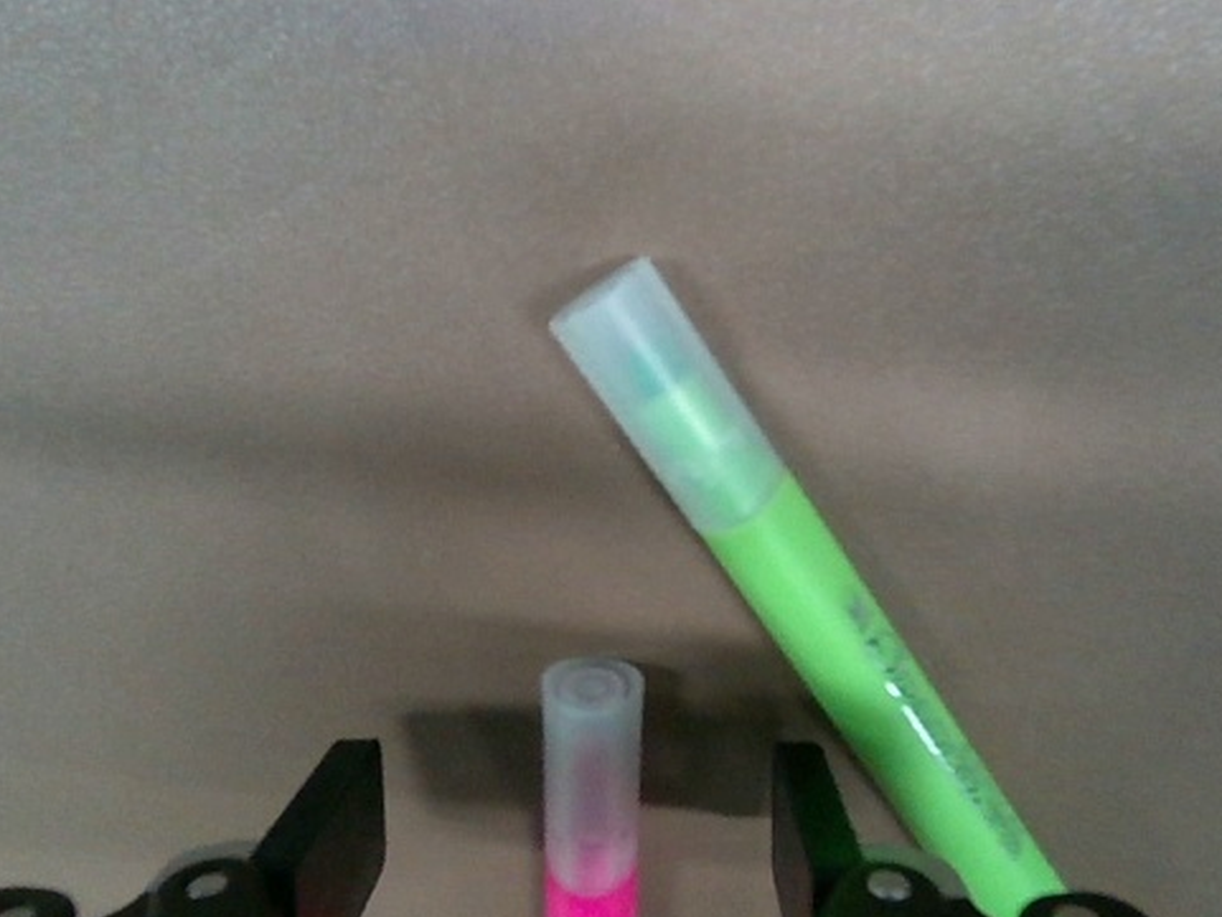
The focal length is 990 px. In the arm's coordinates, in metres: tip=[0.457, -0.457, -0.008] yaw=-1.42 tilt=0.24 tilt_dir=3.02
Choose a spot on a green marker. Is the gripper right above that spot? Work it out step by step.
Green marker: pixel (834, 626)
Where the gripper would land: (575, 827)
Offset right in the picture: about 0.041 m
Offset up in the picture: about 0.040 m
Picture right, in the arm's axes = (cos(yaw), sin(yaw)) = (cos(-1.42), sin(-1.42)) = (0.150, -0.989)
Picture up, in the arm's axes = (-sin(yaw), cos(yaw)) = (0.989, 0.150)
Move = offset right * picture right + offset up * picture up = 0.041 * (0.150, -0.989) + 0.040 * (0.989, 0.150) = (0.046, -0.035) m
New position = tip + move = (0.457, -0.457) + (0.046, -0.035) = (0.503, -0.492) m
Distance to move = sqrt(0.046^2 + (-0.035)^2) = 0.058 m
Lined up (within 0.02 m)? 0.058 >= 0.02, so no
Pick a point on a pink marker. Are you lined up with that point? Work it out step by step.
Pink marker: pixel (593, 915)
Where the gripper would land: (575, 827)
Offset right in the picture: about 0.003 m
Offset up in the picture: about -0.012 m
Picture right, in the arm's axes = (cos(yaw), sin(yaw)) = (cos(-1.42), sin(-1.42)) = (0.150, -0.989)
Picture up, in the arm's axes = (-sin(yaw), cos(yaw)) = (0.989, 0.150)
Move = offset right * picture right + offset up * picture up = 0.003 * (0.150, -0.989) + (-0.012) * (0.989, 0.150) = (-0.011, -0.005) m
New position = tip + move = (0.457, -0.457) + (-0.011, -0.005) = (0.446, -0.462) m
Distance to move = sqrt((-0.011)^2 + (-0.005)^2) = 0.012 m
Lined up (within 0.02 m)? 0.012 < 0.02, so yes
